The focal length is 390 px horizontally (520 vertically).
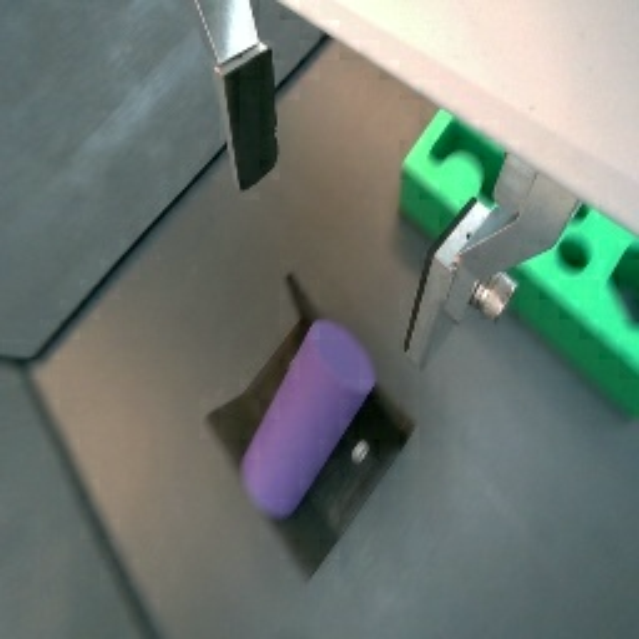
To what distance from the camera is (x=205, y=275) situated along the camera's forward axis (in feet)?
1.25

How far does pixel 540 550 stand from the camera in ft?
0.93

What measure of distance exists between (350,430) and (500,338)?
0.14 meters

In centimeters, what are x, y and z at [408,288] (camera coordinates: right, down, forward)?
(8.6, -2.1, 34.8)

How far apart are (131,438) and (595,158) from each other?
368 millimetres

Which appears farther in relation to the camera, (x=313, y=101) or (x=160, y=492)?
(x=313, y=101)

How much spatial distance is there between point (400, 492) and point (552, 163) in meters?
0.27

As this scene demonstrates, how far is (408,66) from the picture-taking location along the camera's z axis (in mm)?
79

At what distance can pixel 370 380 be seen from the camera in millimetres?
252

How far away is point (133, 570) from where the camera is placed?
12.59 inches

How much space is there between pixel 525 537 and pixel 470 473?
1.95 inches

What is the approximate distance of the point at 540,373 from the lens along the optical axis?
0.31 m

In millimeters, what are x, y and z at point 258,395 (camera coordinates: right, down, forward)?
(-46, 49, 335)

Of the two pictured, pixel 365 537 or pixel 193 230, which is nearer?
pixel 365 537

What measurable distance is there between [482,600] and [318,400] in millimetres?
172

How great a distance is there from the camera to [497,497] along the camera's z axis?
0.970 ft

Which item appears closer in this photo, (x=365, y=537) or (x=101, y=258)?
(x=365, y=537)

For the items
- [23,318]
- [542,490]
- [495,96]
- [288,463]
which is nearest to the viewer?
[495,96]

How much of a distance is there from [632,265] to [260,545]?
0.33m

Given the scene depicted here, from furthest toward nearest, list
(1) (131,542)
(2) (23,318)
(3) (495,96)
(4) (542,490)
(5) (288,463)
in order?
(2) (23,318) > (1) (131,542) > (4) (542,490) > (5) (288,463) > (3) (495,96)

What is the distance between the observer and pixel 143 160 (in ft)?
1.25

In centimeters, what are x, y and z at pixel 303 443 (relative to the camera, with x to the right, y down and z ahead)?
(-0.6, 5.9, 25.0)

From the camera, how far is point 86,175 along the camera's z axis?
36.8cm
